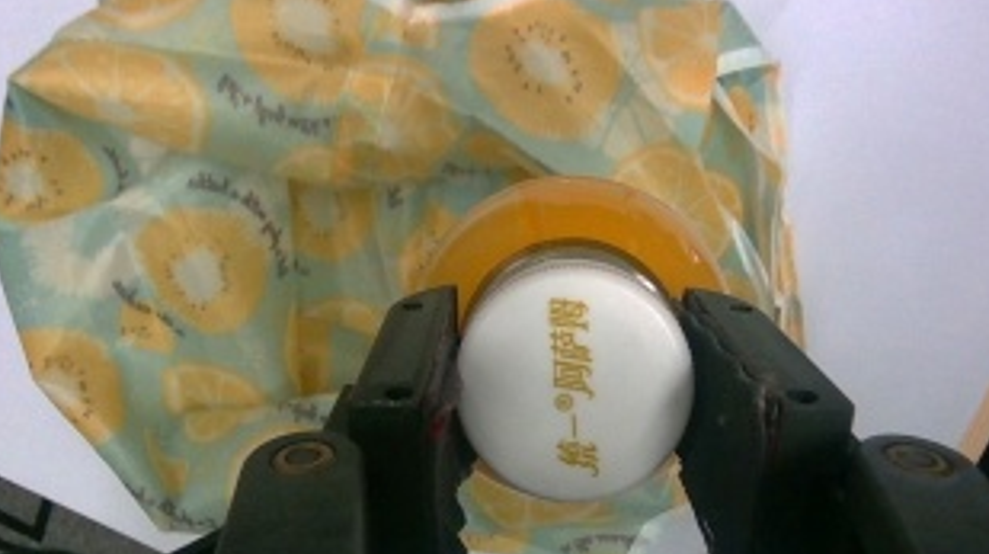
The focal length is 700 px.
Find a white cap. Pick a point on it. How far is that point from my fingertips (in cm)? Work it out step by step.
Where the fingertips would meet: at (564, 370), depth ≈ 11.4 cm
White cap: at (574, 353), depth ≈ 9.1 cm
Ahead = object depth - fingertip depth = 9.1 - 11.4 = -2.3 cm
Right of the fingertips ≈ -0.1 cm
Down from the fingertips ≈ -0.4 cm
Straight-line distance = √(ahead² + right² + down²) = √((-2.3)² + (-0.1)² + (-0.4)²) = 2.3 cm
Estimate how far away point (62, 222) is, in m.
0.23
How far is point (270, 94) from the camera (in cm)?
22.2
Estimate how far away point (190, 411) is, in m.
0.28
